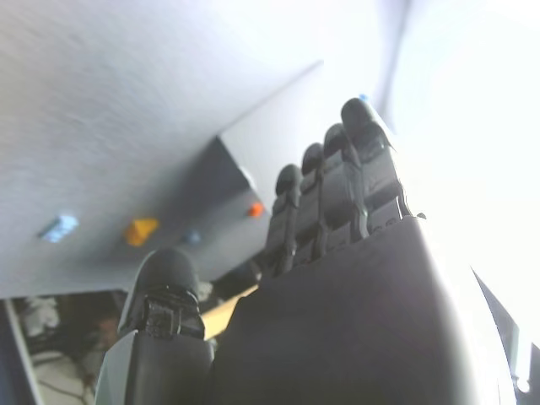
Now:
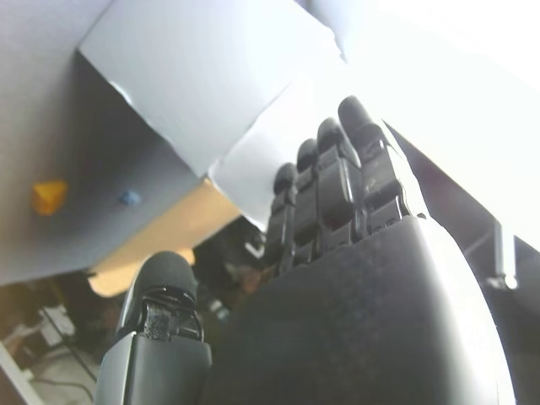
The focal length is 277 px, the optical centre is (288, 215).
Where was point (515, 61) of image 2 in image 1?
out of view
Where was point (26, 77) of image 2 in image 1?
[176, 149]
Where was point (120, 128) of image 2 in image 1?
[214, 187]
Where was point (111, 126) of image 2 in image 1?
[209, 185]
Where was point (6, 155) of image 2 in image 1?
[131, 197]
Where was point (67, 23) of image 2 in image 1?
[220, 119]
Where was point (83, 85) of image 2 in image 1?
[207, 157]
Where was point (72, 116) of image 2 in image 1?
[189, 176]
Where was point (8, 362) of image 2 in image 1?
[28, 359]
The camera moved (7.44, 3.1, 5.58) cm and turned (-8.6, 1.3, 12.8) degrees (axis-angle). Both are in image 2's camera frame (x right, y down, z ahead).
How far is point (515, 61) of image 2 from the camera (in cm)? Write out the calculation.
In image 1: out of view, so can't triangulate
Depth by eye ~ 28.9 cm
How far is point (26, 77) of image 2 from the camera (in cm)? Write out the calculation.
In image 1: (176, 149)
Lens distortion: too large to triangulate
Depth by eye ~ 22.2 cm
